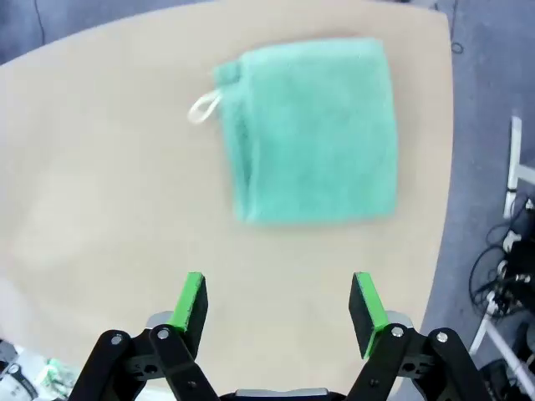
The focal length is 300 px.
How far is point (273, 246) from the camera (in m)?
0.359
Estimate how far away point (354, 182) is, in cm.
29.9
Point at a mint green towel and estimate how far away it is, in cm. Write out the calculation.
Position in the image: (307, 108)
Opposite edges: (224, 142), (395, 123)
Apparent size = sqrt((395 - 224)^2 + (142 - 123)^2) = 172 px
Actual size ≈ 17.5 cm
Distance = focal length * actual size / apparent size = 300 * 17.5 / 172 = 30.5 cm
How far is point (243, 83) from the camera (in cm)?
28.4
